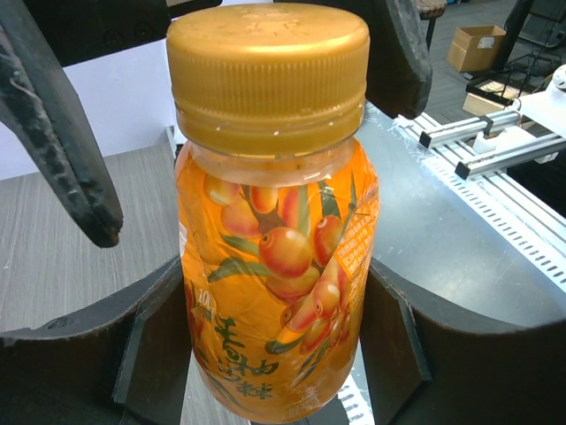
Input: Tell me which of the point at x=473, y=258 and the point at x=194, y=219 sits nearer to the lens.
Output: The point at x=194, y=219
Input: Tell me which of the point at x=528, y=158 and the orange cap at x=268, y=75 sits nearer to the lens.
Output: The orange cap at x=268, y=75
Input: Tell me which of the point at x=409, y=165 and the point at x=345, y=360 sits nearer to the lens.
Output: The point at x=345, y=360
Input: Tell me which of the point at x=522, y=112 and the point at x=257, y=396 sits nearer to the lens.
Output: The point at x=257, y=396
Input: Compute the norm of the vector from the orange cap at x=268, y=75 to the point at x=409, y=165. Report lengths in millimetres.
Output: 694 mm
